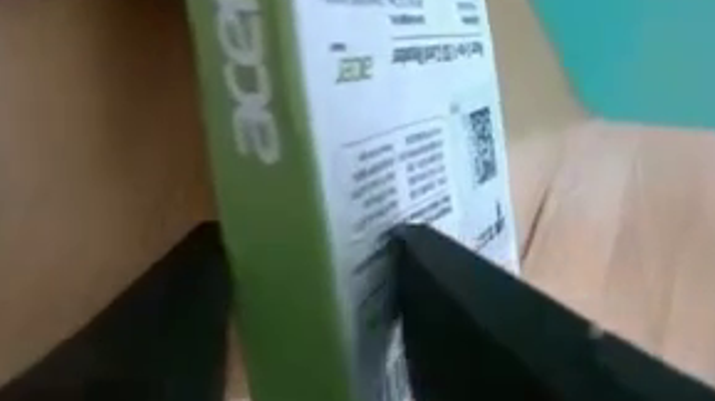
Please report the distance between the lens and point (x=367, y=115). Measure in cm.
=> 9.6 cm
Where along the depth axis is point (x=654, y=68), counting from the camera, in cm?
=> 20.6 cm
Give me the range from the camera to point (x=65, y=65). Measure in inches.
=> 3.7 in
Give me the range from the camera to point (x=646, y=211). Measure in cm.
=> 24.5 cm
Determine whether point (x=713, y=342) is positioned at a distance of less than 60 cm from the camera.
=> yes
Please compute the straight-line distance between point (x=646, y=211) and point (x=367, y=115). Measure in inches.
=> 6.7 in
